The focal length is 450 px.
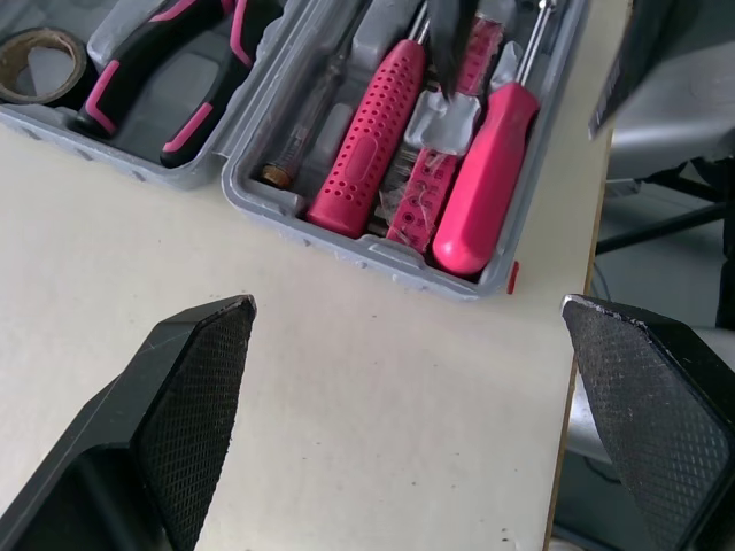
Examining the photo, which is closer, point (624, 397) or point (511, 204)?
point (624, 397)

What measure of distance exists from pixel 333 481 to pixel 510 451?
7.1 cm

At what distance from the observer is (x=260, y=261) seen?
0.633 ft

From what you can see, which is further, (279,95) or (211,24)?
(211,24)

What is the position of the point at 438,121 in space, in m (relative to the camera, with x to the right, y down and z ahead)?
(0.031, -0.070, 0.203)

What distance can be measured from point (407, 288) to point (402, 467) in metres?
0.07

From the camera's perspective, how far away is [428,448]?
178 mm

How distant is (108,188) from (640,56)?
0.681 ft

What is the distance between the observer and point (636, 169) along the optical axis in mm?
385

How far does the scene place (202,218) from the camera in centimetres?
19.6

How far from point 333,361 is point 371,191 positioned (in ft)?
0.24

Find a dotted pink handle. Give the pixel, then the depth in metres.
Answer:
(368, 127), 0.195 metres

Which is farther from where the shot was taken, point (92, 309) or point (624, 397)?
point (92, 309)

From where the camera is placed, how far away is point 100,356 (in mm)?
177

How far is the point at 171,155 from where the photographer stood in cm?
18.5

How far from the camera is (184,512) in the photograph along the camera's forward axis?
0.07m

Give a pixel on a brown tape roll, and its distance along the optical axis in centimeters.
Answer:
(40,63), 20.2 centimeters

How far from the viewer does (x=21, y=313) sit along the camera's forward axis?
0.18 m

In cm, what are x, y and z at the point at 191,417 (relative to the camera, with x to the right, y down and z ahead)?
(-2.7, 2.1, 6.8)
